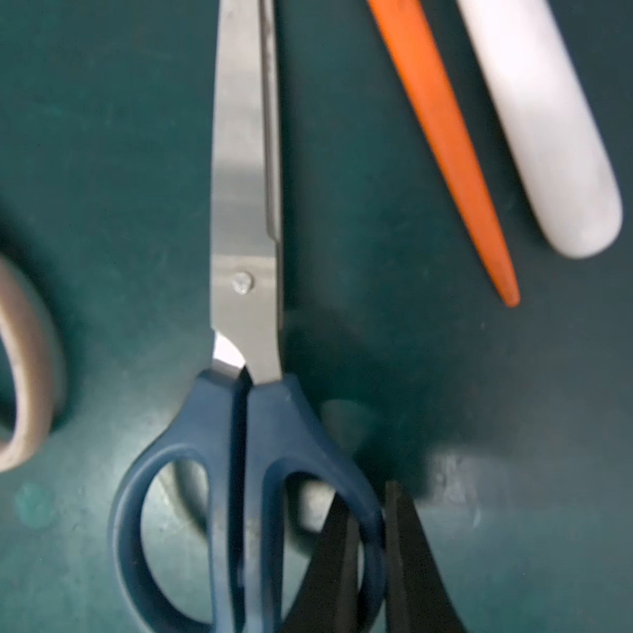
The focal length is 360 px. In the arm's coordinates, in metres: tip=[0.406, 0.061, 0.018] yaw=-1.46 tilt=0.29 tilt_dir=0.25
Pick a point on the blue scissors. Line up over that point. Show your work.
Blue scissors: at (247, 329)
Going straight down, the gripper lands at: (368, 518)
Gap right in the image ≈ -0.029 m
Gap up in the image ≈ 0.048 m
Image right, in the arm's axes = (cos(yaw), sin(yaw)) = (cos(-1.46), sin(-1.46)) = (0.111, -0.994)
Image up, in the arm's axes = (-sin(yaw), cos(yaw)) = (0.994, 0.111)
Move = gap right × image right + gap up × image up = -0.029 × (0.111, -0.994) + 0.048 × (0.994, 0.111) = (0.044, 0.034) m
Target = tip + move = (0.406, 0.061) + (0.044, 0.034) = (0.450, 0.095) m
Length of the move = √(0.044² + 0.034²) = 0.056 m
Already lined up (within 0.02 m)? 0.056 ≥ 0.02, so no
